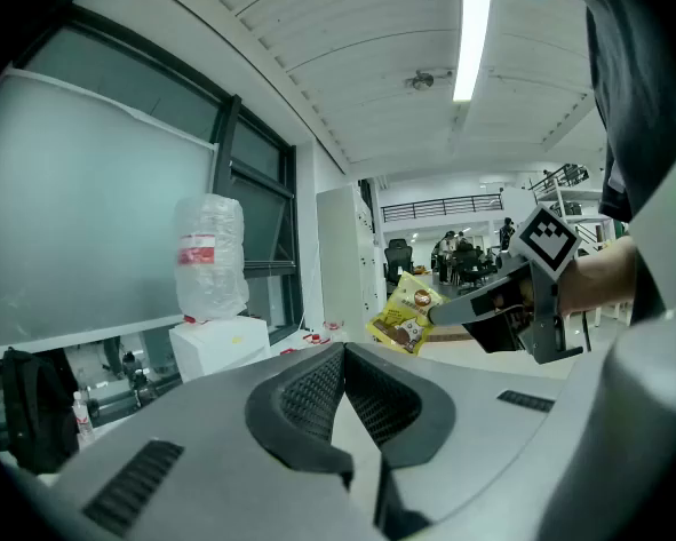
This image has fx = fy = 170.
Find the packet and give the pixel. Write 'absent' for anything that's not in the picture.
(402,313)

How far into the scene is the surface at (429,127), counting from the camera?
1.9 metres

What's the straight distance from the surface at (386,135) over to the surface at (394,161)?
0.7 metres

